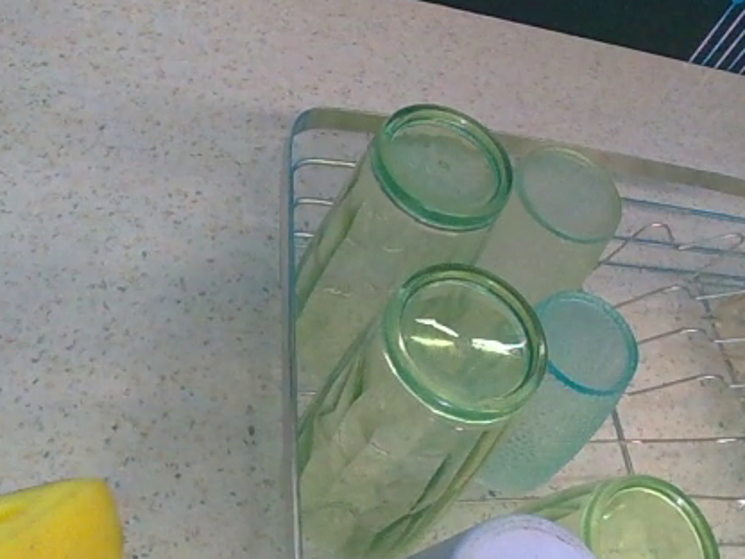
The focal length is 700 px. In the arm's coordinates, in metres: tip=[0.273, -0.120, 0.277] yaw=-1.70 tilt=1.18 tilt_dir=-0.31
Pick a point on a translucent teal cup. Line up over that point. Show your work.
Translucent teal cup: pixel (579, 366)
Where the gripper would land: below the image
Gap right in the image ≈ 0.115 m
Gap up in the image ≈ 0.125 m
Image right, in the arm's axes = (cos(yaw), sin(yaw)) = (cos(-1.70), sin(-1.70)) = (-0.129, -0.992)
Image up, in the arm's axes = (-sin(yaw), cos(yaw)) = (0.992, -0.129)
Move = gap right · image right + gap up · image up = 0.115 · (-0.129, -0.992) + 0.125 · (0.992, -0.129) = (0.109, -0.130) m
Target = tip + move = (0.273, -0.120) + (0.109, -0.130) = (0.382, -0.250) m
Distance to move = √(0.109² + (-0.130)²) = 0.170 m
Already lined up (within 0.02 m)? 0.170 ≥ 0.02, so no
